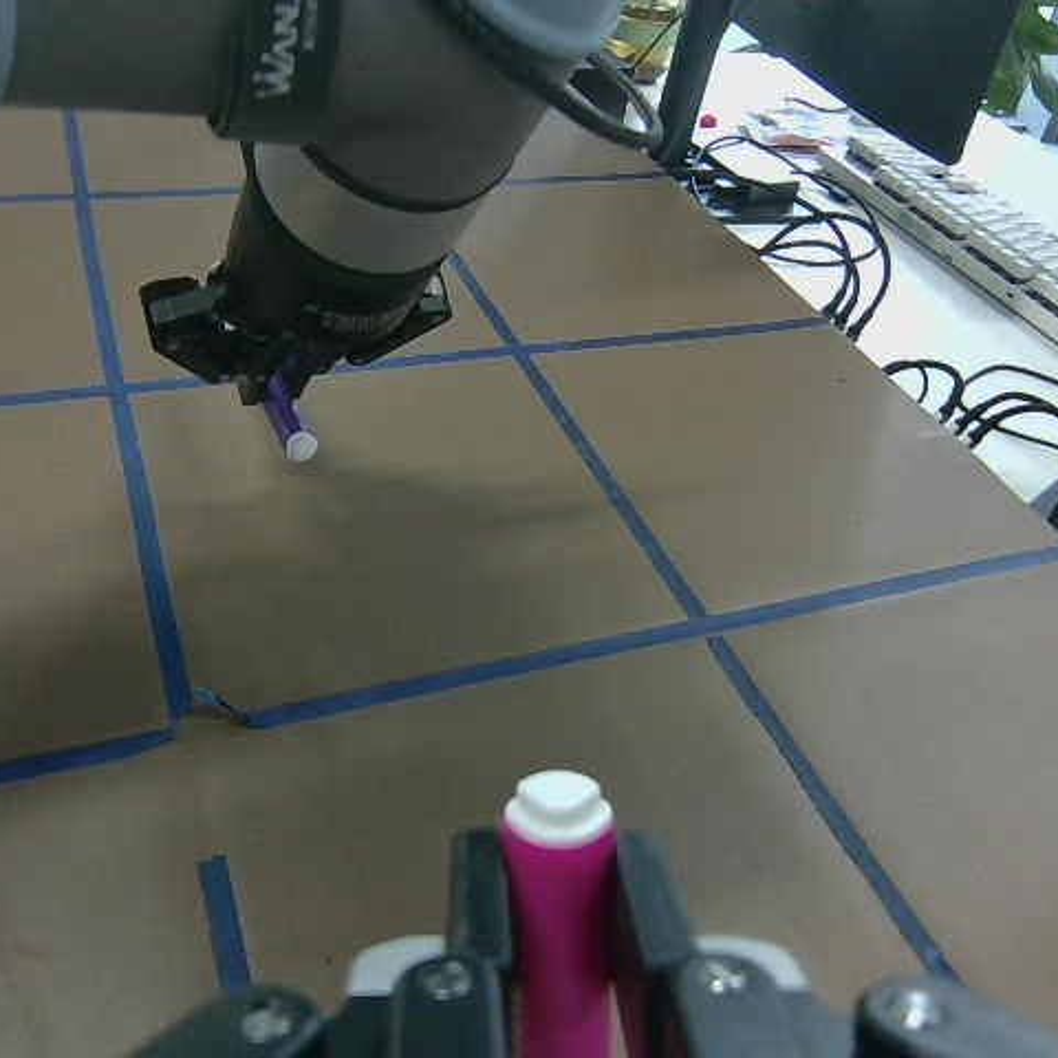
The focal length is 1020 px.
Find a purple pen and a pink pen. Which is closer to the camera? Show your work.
Purple pen: pixel (278, 402), depth ≈ 49.4 cm
Pink pen: pixel (556, 832), depth ≈ 13.4 cm
Compare the depths: 13.4 < 49.4
Answer: pink pen
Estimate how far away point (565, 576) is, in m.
0.495
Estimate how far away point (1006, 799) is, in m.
0.429
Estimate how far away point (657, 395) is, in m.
0.625
